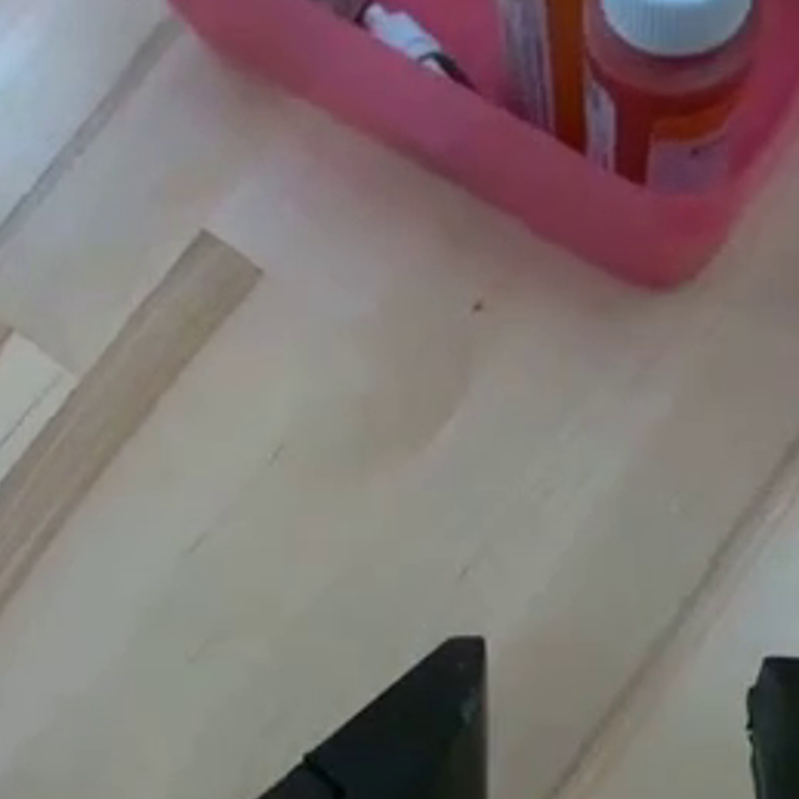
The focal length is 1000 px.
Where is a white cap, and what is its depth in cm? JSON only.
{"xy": [677, 10], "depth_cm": 16.8}
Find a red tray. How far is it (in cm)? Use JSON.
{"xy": [649, 235], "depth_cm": 22.2}
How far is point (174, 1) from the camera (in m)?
0.266
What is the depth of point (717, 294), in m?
0.257
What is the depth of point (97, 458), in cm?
26.1
